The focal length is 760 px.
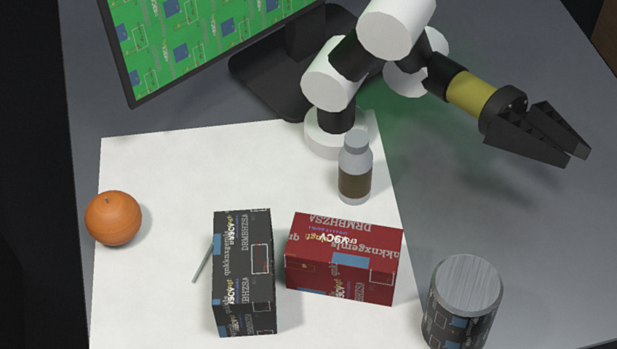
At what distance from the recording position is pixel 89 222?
0.91 metres

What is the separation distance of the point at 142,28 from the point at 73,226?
1107 mm

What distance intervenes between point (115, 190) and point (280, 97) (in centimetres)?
28.1

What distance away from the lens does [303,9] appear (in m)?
1.04

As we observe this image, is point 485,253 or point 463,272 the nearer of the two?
point 463,272

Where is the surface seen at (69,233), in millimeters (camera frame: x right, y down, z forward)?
(-583, 145, 1853)

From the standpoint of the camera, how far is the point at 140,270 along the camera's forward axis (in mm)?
923

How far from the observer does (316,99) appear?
950mm

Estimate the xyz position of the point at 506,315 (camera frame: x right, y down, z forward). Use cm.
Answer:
(22.9, 16.3, 87.9)

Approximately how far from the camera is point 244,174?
1.01 meters

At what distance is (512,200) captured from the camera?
0.98m

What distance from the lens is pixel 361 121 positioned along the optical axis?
1.02 meters

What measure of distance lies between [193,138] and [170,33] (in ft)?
0.62

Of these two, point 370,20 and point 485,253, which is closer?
point 370,20

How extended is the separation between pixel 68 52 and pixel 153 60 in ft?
1.04

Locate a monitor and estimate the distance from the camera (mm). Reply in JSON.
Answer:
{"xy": [215, 32], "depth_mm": 954}

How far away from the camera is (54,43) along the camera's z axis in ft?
7.47
